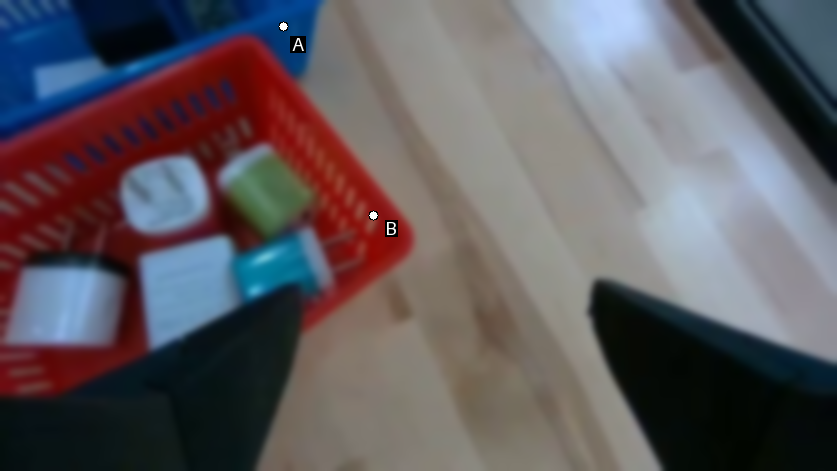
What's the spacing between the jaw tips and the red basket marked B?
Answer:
Around 6.5cm.
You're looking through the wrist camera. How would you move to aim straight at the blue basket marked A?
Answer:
7.0cm left, 7.6cm up.
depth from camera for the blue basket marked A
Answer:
Around 18.5cm.
